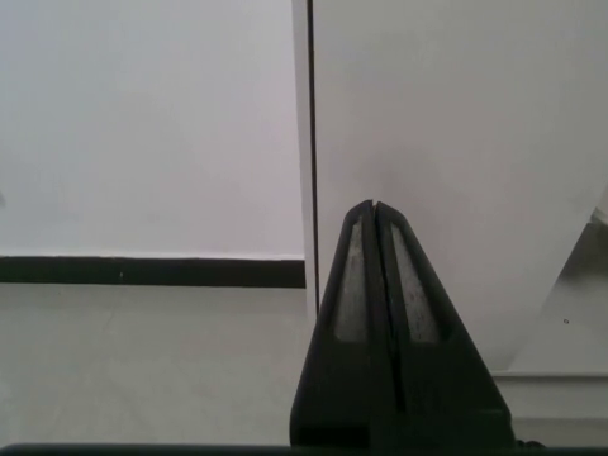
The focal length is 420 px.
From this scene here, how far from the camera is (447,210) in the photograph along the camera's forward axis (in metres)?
0.338

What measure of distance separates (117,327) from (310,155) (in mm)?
610

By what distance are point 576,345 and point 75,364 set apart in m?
0.773

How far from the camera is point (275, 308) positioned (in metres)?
0.773

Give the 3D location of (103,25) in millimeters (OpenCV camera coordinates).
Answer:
(-244, -247, 533)

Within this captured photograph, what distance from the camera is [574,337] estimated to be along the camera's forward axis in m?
0.542

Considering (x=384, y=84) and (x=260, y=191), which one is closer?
(x=384, y=84)

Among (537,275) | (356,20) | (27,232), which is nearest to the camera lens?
(356,20)

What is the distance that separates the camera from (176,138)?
625 millimetres

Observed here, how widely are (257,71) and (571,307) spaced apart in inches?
21.86

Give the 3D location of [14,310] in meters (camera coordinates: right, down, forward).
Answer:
(-0.525, 0.152, 0.803)

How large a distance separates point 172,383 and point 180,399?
3.2 centimetres

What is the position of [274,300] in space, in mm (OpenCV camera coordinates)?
(-54, 136, 785)

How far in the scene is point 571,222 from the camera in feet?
1.122

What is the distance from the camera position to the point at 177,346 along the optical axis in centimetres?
72.8

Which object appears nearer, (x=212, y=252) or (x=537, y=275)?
(x=537, y=275)

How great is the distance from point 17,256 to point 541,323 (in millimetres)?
898

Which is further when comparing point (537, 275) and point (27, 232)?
point (27, 232)

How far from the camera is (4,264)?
81.5 centimetres

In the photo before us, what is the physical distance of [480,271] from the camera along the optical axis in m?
0.385

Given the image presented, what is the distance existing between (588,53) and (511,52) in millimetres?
51

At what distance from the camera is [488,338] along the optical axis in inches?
18.08

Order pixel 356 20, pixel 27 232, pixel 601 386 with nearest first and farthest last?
pixel 356 20 < pixel 601 386 < pixel 27 232
